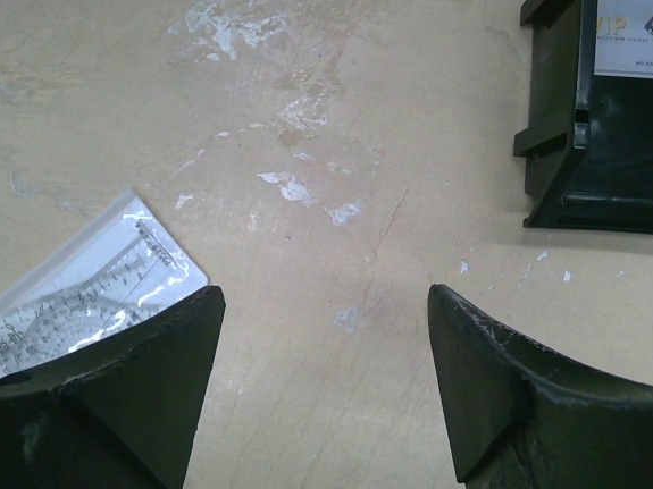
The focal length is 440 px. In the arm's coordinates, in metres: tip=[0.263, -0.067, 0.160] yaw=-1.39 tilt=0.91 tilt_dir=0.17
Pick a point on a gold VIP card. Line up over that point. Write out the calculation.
Gold VIP card: pixel (636, 24)
Where the gripper would land: (329, 274)
Error right in the image ~ 0.209 m
Error up in the image ~ 0.171 m
Image right, in the arm's axes = (cos(yaw), sin(yaw)) = (cos(-1.39), sin(-1.39)) = (0.180, -0.984)
Image up, in the arm's axes = (-sin(yaw), cos(yaw)) = (0.984, 0.180)
Move = error right * image right + error up * image up = 0.209 * (0.180, -0.984) + 0.171 * (0.984, 0.180) = (0.206, -0.175) m
Target = tip + move = (0.263, -0.067) + (0.206, -0.175) = (0.469, -0.242) m
Distance to move = sqrt(0.206**2 + (-0.175)**2) = 0.270 m
Lined up before moving (within 0.02 m)? 0.270 >= 0.02, so no
